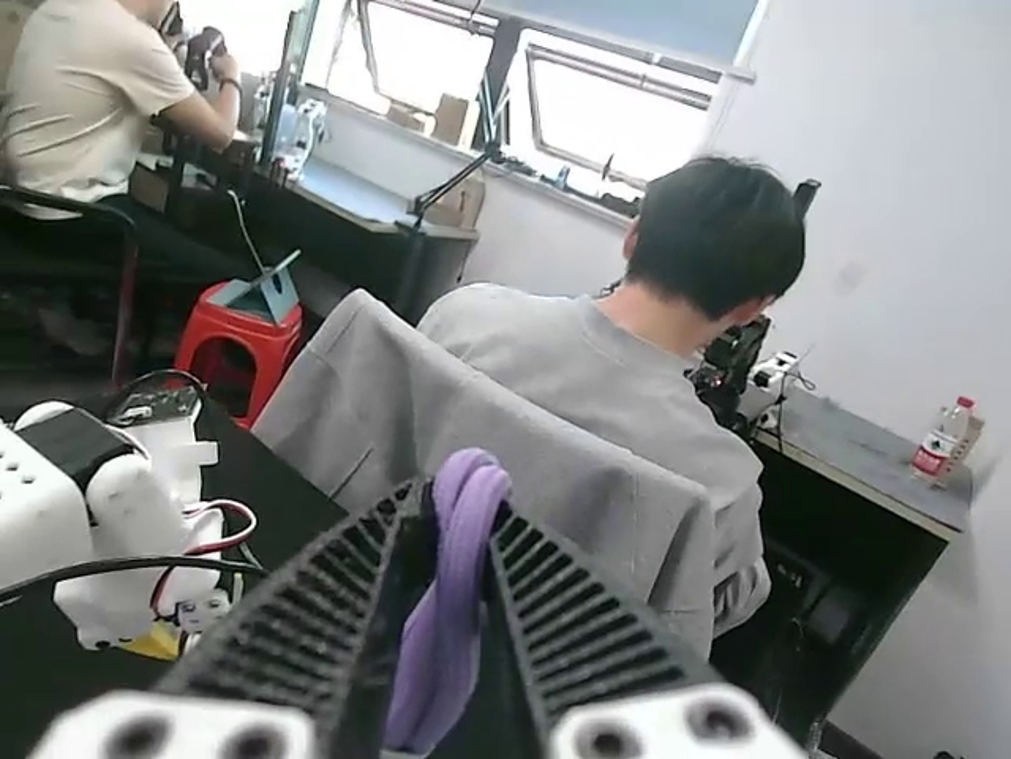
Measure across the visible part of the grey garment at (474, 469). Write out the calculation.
True size: about 52.6 cm
Endpoints: (294, 365), (711, 606)
Size in the image = sqrt((711 - 294)^2 + (606 - 365)^2) = 482 px
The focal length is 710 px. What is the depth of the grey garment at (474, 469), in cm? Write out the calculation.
Distance = focal length * true size / size in the image = 710 * 52.6 / 482 = 77.5 cm
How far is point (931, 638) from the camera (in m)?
1.728
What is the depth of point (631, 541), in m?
0.688
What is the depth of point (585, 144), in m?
2.364
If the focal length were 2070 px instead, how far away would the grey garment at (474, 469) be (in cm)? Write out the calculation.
Distance = focal length * true size / size in the image = 2070 * 52.6 / 482 = 225.9 cm
